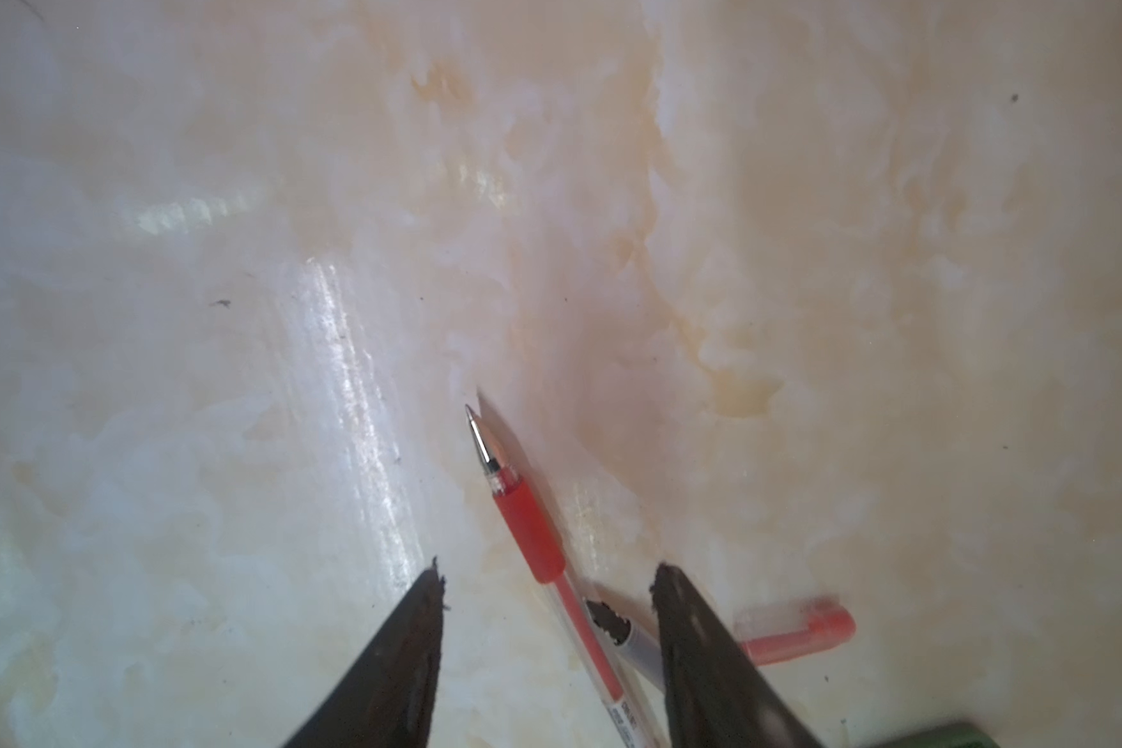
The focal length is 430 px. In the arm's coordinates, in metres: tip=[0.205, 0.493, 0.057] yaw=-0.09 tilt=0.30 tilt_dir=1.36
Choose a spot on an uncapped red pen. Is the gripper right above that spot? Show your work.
Uncapped red pen: at (530, 525)
Where the gripper would land: (539, 507)
Gap right in the image ≈ -0.003 m
Gap up in the image ≈ -0.004 m
Image right, in the arm's axes = (cos(yaw), sin(yaw)) = (cos(-0.09), sin(-0.09)) = (0.996, -0.090)
Image up, in the arm's axes = (-sin(yaw), cos(yaw)) = (0.090, 0.996)
Move = gap right × image right + gap up × image up = -0.003 × (0.996, -0.090) + (-0.004) × (0.090, 0.996) = (-0.003, -0.004) m
New position = tip + move = (0.205, 0.493) + (-0.003, -0.004) = (0.202, 0.489) m
Distance to move = √((-0.003)² + (-0.004)²) = 0.005 m
Lined up (within 0.02 m)? 0.005 < 0.02, so yes
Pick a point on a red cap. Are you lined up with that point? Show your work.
Red cap: at (805, 627)
Where the gripper would land: (539, 507)
Gap right in the image ≈ 0.088 m
Gap up in the image ≈ -0.045 m
Image right, in the arm's axes = (cos(yaw), sin(yaw)) = (cos(-0.09), sin(-0.09)) = (0.996, -0.090)
Image up, in the arm's axes = (-sin(yaw), cos(yaw)) = (0.090, 0.996)
Move = gap right × image right + gap up × image up = 0.088 × (0.996, -0.090) + (-0.045) × (0.090, 0.996) = (0.084, -0.053) m
New position = tip + move = (0.205, 0.493) + (0.084, -0.053) = (0.289, 0.440) m
Distance to move = √(0.084² + (-0.053)²) = 0.099 m
Lined up (within 0.02 m)? 0.099 ≥ 0.02, so no
